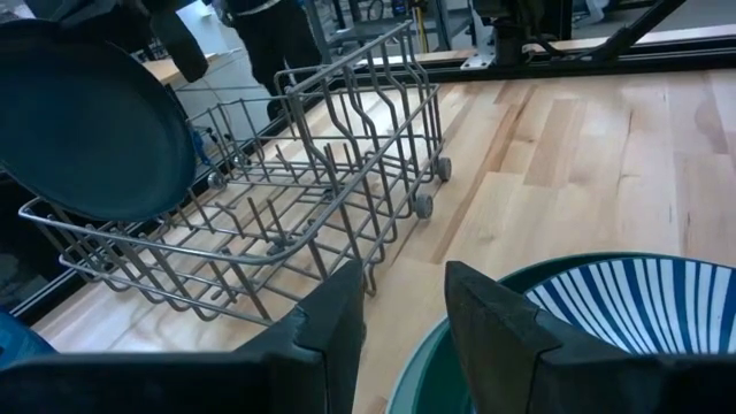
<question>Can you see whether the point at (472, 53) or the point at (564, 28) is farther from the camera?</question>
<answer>the point at (564, 28)</answer>
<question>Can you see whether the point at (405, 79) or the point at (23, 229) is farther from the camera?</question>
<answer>the point at (23, 229)</answer>
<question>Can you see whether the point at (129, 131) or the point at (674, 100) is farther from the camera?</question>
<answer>the point at (674, 100)</answer>
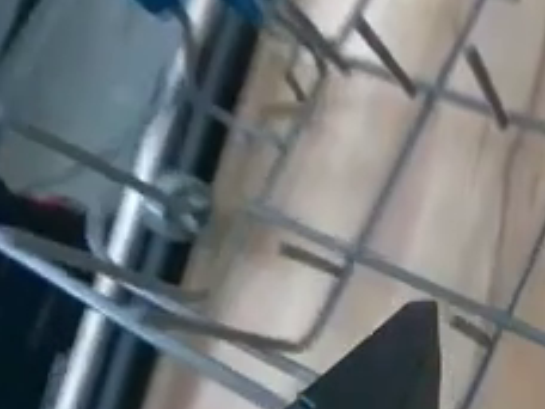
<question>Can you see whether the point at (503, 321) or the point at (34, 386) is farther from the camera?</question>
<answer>the point at (34, 386)</answer>
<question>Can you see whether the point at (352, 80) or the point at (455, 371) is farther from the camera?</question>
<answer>the point at (352, 80)</answer>
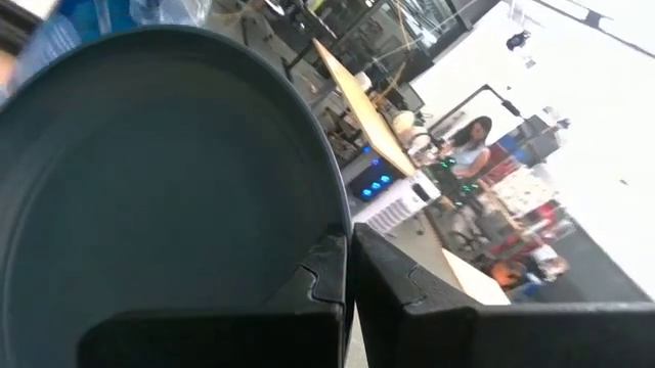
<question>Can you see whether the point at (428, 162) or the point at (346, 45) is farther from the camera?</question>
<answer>the point at (346, 45)</answer>
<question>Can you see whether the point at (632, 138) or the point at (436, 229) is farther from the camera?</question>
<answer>the point at (436, 229)</answer>
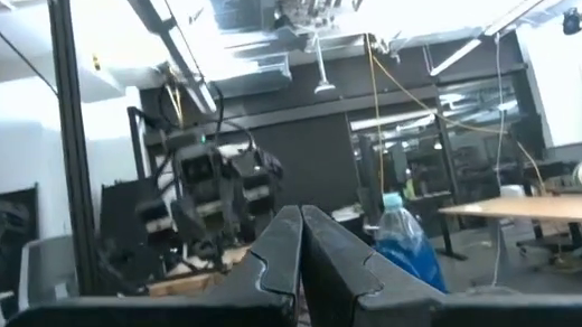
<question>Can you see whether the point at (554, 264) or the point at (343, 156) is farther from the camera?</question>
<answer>the point at (343, 156)</answer>
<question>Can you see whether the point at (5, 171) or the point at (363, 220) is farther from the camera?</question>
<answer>the point at (363, 220)</answer>
